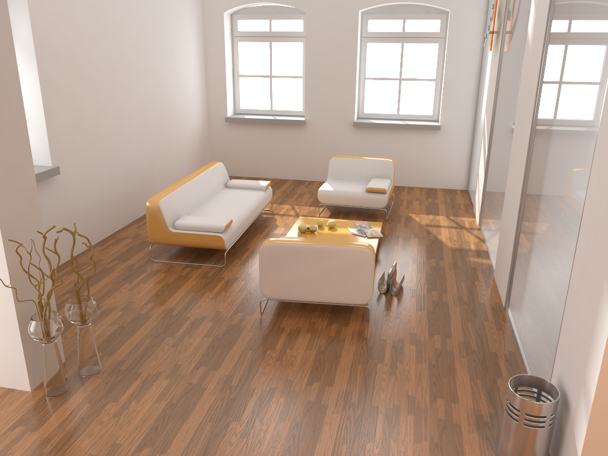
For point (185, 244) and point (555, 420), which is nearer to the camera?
point (555, 420)

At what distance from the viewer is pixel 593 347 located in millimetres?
2379

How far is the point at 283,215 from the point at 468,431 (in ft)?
14.1

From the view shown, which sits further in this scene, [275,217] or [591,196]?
[275,217]

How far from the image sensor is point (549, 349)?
3.14m

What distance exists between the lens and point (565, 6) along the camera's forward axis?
3.38 m

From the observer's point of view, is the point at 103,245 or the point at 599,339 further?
the point at 103,245

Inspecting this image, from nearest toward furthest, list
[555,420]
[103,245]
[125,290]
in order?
[555,420]
[125,290]
[103,245]

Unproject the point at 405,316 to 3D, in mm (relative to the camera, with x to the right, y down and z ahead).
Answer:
(846, 733, 4375)

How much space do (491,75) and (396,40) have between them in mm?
2098

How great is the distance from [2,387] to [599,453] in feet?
11.3

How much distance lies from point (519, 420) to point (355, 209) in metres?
4.74

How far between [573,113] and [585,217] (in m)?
0.75

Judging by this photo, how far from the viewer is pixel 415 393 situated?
340 cm

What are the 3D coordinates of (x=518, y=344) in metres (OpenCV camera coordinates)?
(1.60, 0.87, 3.92)

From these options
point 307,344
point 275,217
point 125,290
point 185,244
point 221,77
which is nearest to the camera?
point 307,344

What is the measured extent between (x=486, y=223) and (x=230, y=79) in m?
4.87

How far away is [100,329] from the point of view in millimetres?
4122

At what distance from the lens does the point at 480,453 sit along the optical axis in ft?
9.51

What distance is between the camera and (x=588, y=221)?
8.47 feet

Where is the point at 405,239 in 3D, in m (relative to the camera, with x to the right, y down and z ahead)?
(1.18, 0.13, 6.12)

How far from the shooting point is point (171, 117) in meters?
7.50

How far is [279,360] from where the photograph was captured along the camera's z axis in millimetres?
3740
